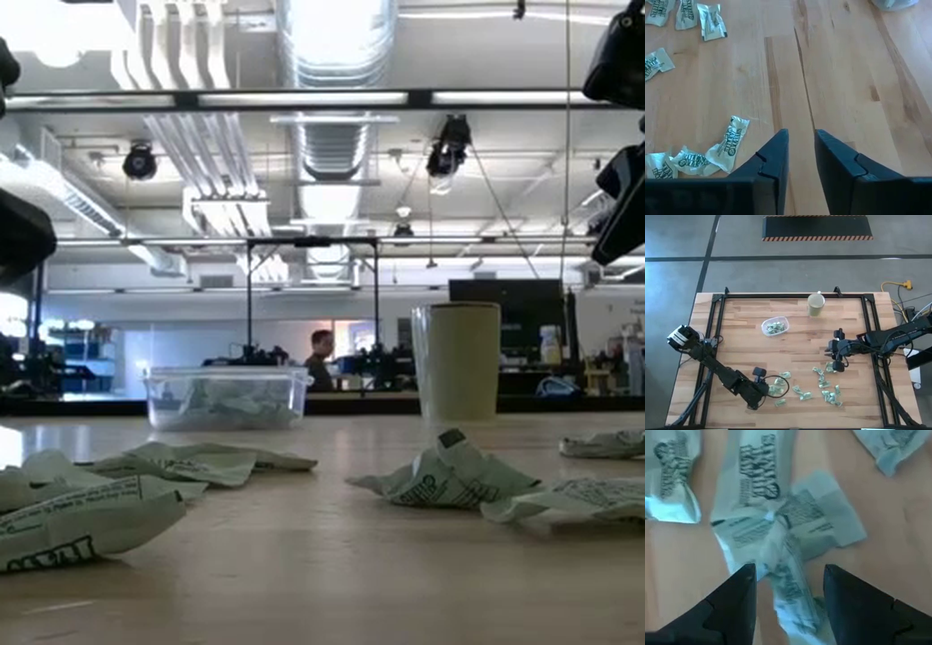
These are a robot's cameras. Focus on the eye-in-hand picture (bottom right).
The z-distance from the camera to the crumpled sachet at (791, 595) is 10.6 centimeters.
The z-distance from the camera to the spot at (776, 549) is 11.7 centimeters.
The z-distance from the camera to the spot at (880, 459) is 12.5 centimeters.
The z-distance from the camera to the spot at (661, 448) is 13.0 centimeters.
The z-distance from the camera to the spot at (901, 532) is 12.2 centimeters.
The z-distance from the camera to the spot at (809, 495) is 12.4 centimeters.
